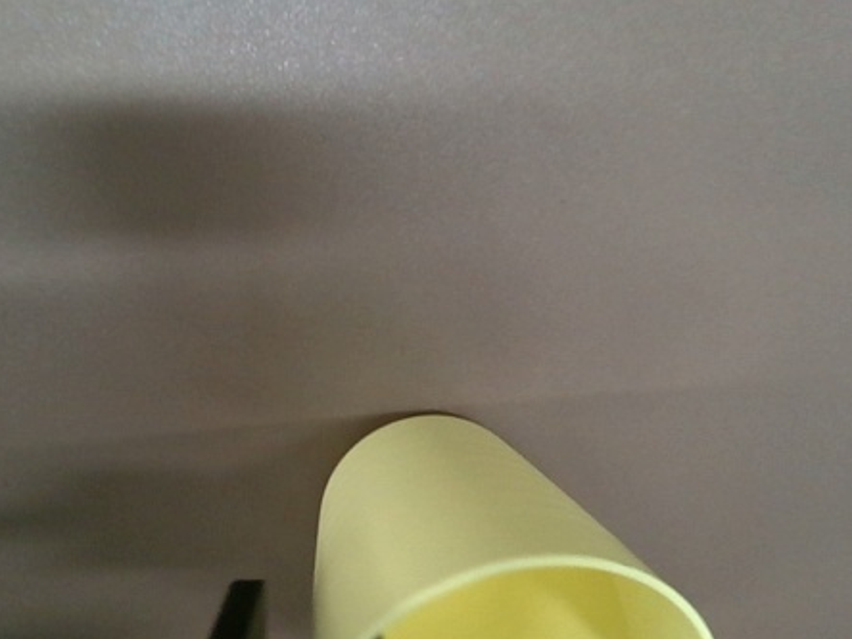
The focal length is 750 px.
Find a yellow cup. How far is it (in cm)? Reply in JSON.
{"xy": [453, 555], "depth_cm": 12.9}
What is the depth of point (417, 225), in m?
0.184
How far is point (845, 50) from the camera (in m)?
0.185
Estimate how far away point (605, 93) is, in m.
0.180
